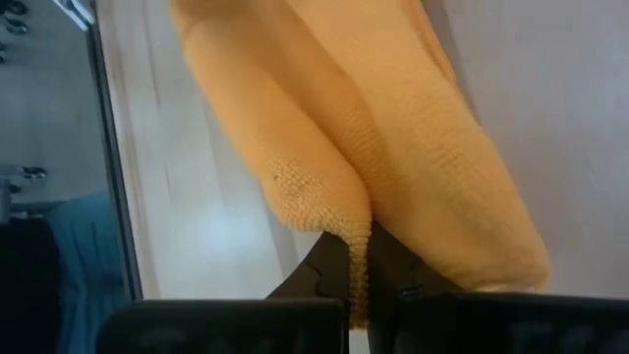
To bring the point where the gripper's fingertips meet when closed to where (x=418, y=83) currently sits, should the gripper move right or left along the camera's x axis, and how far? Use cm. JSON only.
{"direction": "right", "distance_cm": 2.3}

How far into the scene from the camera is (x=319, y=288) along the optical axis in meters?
0.062

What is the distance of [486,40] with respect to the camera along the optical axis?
0.419ft

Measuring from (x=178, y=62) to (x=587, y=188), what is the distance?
0.237 m

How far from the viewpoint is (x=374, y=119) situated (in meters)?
0.114

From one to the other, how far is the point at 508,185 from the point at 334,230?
56 mm

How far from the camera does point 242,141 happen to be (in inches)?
4.81

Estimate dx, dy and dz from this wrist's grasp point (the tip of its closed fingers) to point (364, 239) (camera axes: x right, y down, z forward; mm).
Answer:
(3, -2, -20)

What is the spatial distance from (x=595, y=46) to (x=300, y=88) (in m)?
0.106

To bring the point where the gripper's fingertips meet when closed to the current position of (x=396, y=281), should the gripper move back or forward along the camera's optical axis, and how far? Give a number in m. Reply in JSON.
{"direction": "back", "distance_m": 0.044}

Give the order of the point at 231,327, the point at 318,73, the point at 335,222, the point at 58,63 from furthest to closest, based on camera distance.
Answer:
the point at 58,63
the point at 318,73
the point at 335,222
the point at 231,327

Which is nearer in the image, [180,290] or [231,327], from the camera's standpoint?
[231,327]

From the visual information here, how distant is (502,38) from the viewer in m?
0.125

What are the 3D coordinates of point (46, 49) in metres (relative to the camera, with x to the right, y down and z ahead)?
(-1.880, -0.901, 2.204)

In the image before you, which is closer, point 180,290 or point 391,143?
point 391,143

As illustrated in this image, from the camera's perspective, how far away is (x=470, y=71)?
0.429ft

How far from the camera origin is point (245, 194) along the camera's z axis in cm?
19.3

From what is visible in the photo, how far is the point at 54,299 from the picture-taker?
0.596 meters

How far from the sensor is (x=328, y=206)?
0.101 metres

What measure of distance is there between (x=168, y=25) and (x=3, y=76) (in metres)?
3.447

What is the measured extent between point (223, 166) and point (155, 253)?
9.4cm

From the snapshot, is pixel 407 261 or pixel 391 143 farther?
pixel 391 143

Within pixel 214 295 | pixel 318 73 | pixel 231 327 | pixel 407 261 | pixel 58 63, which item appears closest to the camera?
pixel 231 327

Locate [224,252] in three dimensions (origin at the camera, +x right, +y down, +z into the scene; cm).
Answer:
(-5.8, 4.7, 20.2)

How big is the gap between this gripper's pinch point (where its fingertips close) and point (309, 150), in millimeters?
31

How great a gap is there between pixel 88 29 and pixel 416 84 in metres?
0.294

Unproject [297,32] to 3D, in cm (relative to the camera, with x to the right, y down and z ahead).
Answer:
(-0.8, -6.2, 13.4)
